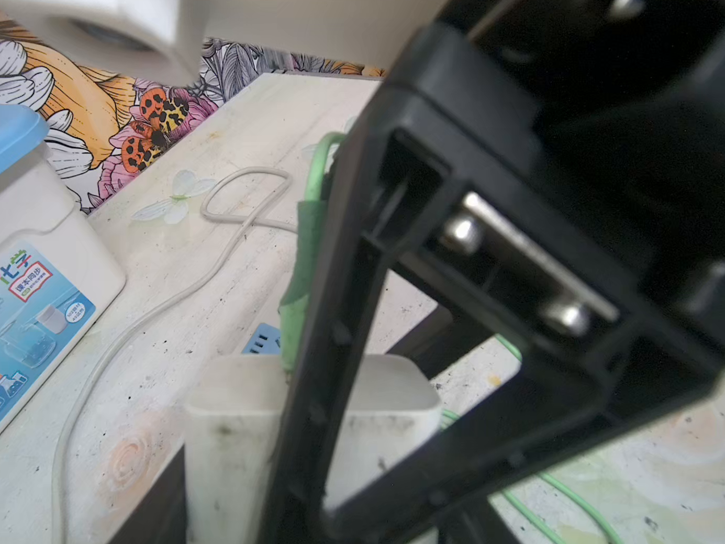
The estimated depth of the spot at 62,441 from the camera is 25.8 centimeters.
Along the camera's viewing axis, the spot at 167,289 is 35.8 centimeters out.
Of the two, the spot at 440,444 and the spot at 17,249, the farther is the spot at 17,249.
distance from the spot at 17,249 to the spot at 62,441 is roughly 14.9 centimeters
